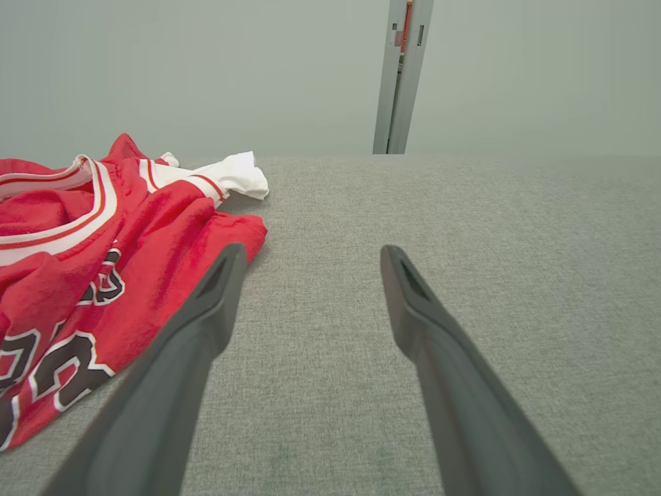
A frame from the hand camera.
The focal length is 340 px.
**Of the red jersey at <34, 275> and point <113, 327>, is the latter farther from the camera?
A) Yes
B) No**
A

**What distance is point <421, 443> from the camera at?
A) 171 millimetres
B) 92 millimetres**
A

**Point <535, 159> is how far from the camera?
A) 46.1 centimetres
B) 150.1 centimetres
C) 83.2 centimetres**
A

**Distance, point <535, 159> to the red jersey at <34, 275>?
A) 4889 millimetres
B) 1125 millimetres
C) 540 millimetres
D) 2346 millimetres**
C

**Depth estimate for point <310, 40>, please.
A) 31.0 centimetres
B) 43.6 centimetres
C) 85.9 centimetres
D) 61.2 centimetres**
D

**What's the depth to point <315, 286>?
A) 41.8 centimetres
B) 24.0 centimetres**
B

